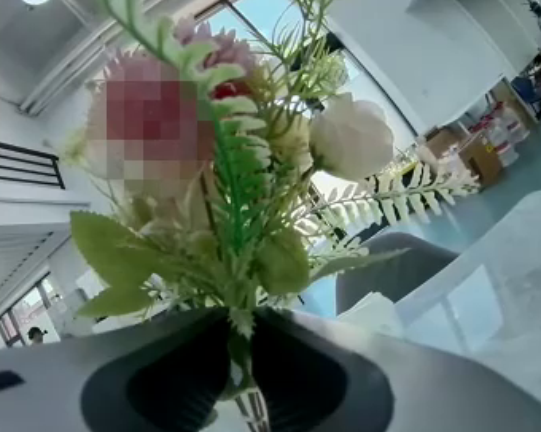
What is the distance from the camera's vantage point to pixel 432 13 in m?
2.592

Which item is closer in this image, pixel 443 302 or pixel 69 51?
pixel 443 302

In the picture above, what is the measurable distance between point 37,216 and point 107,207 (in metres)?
0.974

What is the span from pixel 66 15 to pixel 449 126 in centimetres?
606.4

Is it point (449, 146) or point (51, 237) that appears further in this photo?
point (51, 237)

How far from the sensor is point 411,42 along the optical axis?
2.656 metres

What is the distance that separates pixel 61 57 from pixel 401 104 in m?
5.624

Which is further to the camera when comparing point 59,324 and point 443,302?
point 59,324

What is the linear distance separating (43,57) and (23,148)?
2116 mm

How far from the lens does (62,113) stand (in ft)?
9.728

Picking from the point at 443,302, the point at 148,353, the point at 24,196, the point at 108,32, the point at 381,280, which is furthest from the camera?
the point at 108,32

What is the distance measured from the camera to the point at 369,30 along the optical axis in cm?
270.1

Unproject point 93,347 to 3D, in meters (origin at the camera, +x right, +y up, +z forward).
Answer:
(-0.069, -0.055, 0.076)

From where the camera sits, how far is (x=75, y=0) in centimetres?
221.7

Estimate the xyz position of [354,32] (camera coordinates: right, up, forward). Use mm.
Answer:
(1220, 2500, 2724)

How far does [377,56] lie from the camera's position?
2.721 m

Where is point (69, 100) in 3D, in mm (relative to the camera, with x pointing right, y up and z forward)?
(-3368, 1897, 2951)

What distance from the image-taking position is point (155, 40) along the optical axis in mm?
69

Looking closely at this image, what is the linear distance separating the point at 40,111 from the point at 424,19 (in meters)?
6.503

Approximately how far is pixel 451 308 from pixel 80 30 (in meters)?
5.537

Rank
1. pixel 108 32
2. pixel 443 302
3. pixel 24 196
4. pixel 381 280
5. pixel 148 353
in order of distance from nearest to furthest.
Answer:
pixel 148 353, pixel 443 302, pixel 381 280, pixel 24 196, pixel 108 32

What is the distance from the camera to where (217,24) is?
10.288 ft

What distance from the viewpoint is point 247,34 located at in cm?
312.3
